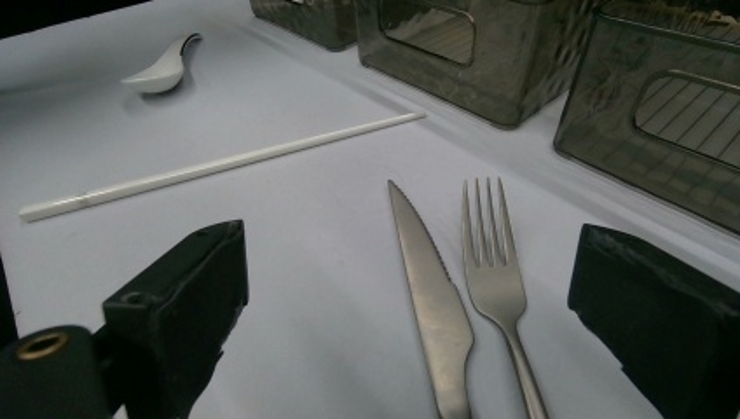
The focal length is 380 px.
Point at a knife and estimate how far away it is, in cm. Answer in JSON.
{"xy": [445, 330], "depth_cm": 15.1}
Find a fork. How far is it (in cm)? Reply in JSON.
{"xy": [491, 262], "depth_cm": 17.2}
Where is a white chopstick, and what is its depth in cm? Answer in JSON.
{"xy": [44, 210], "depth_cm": 22.4}
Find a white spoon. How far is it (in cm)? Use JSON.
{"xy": [161, 77], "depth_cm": 30.5}
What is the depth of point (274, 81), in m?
0.308
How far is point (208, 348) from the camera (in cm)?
7.3
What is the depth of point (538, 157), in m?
0.216
